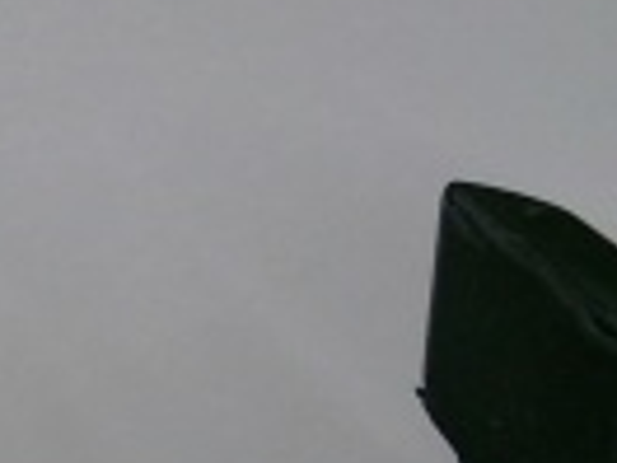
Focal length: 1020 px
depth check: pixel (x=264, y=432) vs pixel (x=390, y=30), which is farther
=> pixel (x=390, y=30)
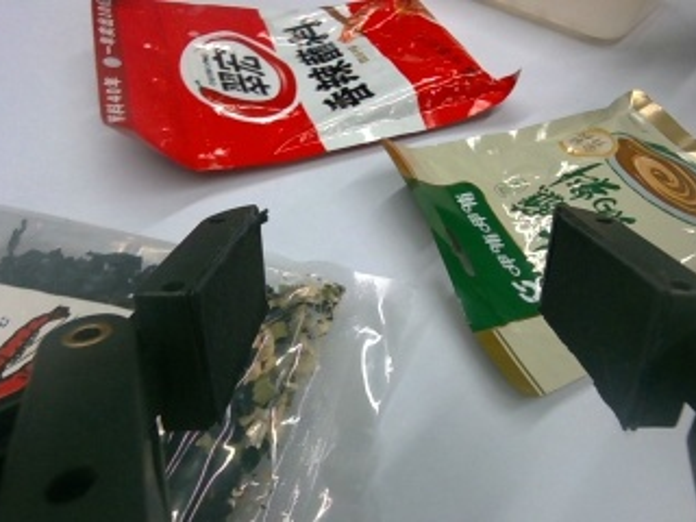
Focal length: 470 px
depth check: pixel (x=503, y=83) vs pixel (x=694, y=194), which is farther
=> pixel (x=503, y=83)
